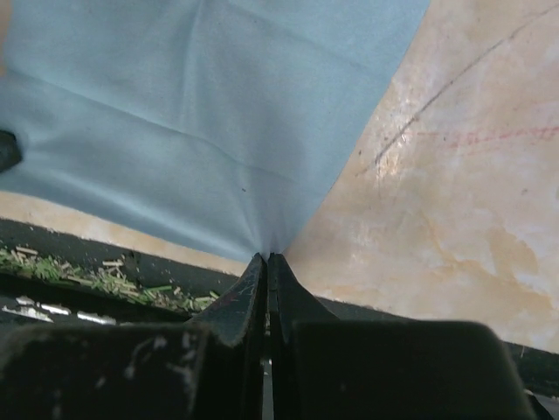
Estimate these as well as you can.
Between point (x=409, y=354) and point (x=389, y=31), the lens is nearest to point (x=409, y=354).
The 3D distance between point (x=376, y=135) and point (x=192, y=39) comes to 7.5 centimeters.
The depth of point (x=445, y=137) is 12.8 centimeters.
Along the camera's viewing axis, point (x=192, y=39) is 12.0 centimeters out.
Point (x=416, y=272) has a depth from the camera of 15.0 centimeters.
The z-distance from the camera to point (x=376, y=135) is 12.9 centimeters.
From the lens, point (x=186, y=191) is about 13.9 centimeters away.
